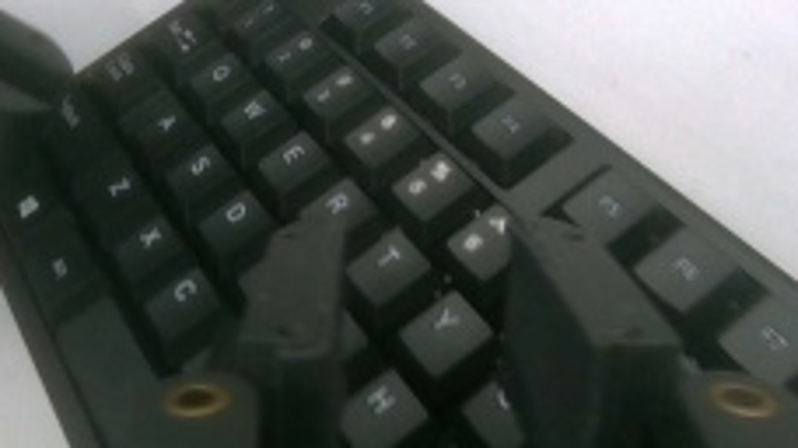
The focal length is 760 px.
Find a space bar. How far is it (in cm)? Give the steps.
Location: (106, 358)
Edge pixels: (79, 388), (143, 361)
Span in the image = √((143 − 79)² + (388 − 361)²) = 69 px
True span ≈ 1.5 cm
Depth = focal length × true span ÷ span in the image = 760 × 1.5 ÷ 69 = 16.5 cm
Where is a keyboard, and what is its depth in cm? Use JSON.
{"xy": [302, 99], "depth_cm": 18.6}
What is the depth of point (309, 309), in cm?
8.1
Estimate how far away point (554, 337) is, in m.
0.083
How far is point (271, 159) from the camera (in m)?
0.177
